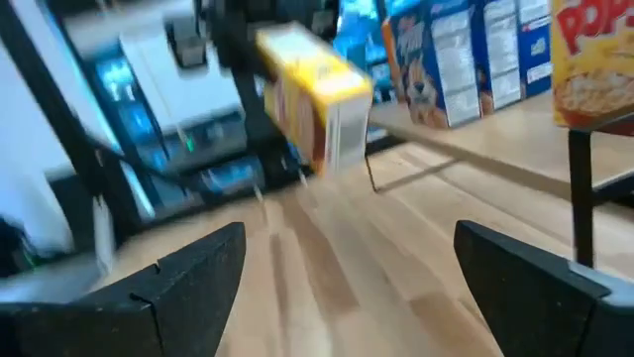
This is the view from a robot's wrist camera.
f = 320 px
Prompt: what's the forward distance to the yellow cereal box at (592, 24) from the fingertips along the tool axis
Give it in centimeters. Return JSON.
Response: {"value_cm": 12.4}

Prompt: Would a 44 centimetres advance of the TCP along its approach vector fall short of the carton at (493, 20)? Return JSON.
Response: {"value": false}

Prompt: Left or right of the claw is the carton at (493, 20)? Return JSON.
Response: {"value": "right"}

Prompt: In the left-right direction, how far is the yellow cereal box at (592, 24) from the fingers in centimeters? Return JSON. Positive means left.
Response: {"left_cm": -15.7}

